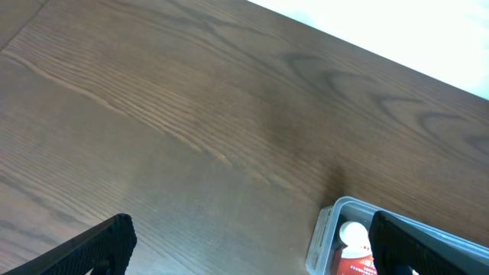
the container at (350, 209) approach-axis distance ahead of gripper (inches) = 7.8
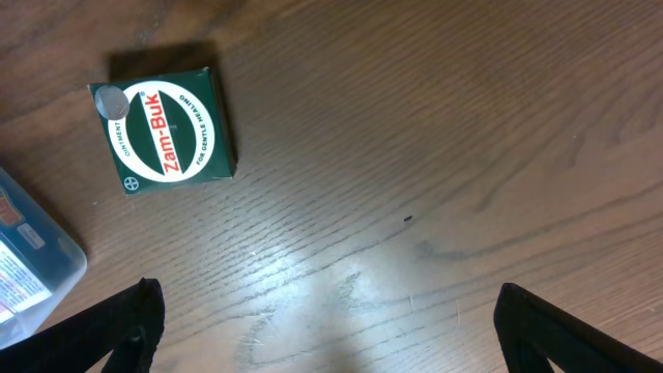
the small box at (162, 115) approach-axis distance ahead of gripper (inches) = 4.1
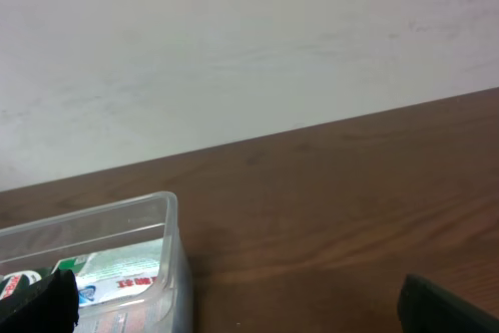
the container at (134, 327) approach-axis distance ahead of gripper (inches) = 4.0
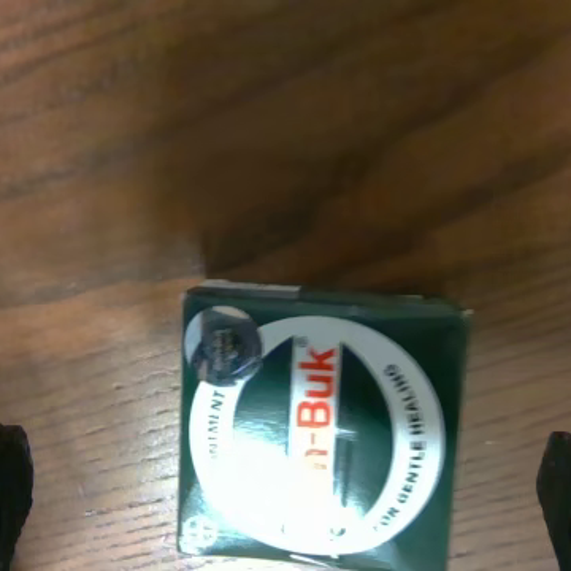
the small box at (322, 371) approach-axis distance ahead of gripper (inches) = 0.8
